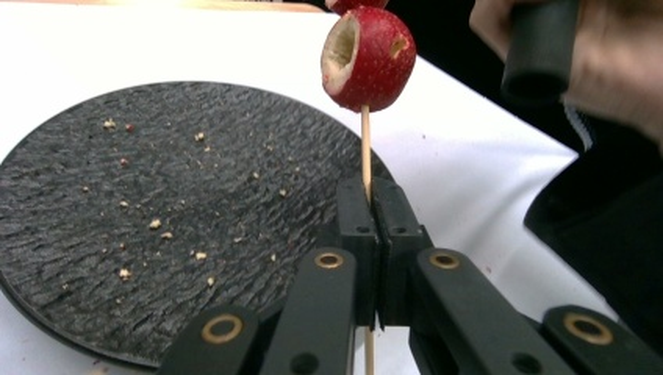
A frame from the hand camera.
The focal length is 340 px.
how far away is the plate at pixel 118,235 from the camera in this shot 6.2 inches
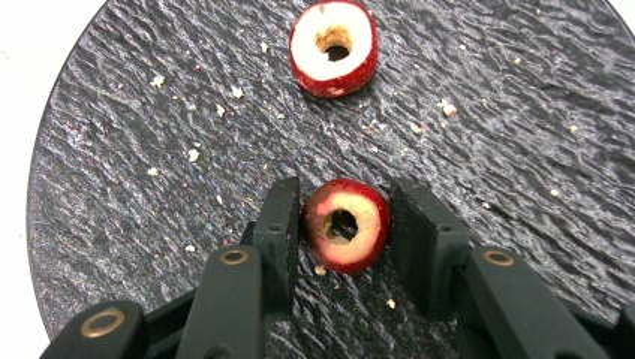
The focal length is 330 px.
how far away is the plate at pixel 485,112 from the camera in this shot 4.2 inches
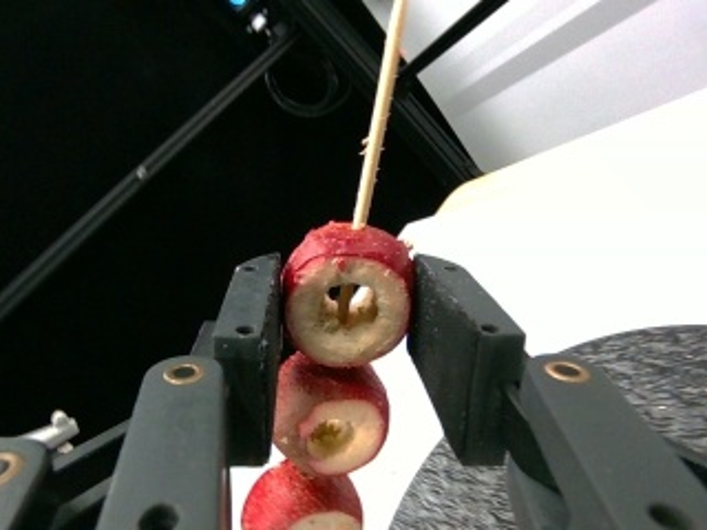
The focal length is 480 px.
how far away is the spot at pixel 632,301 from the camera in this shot 10.8 inches
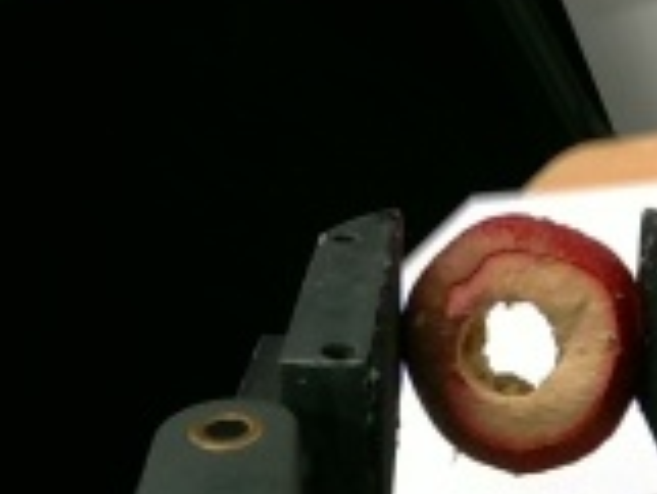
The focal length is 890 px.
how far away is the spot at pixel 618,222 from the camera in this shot 18.9 inches
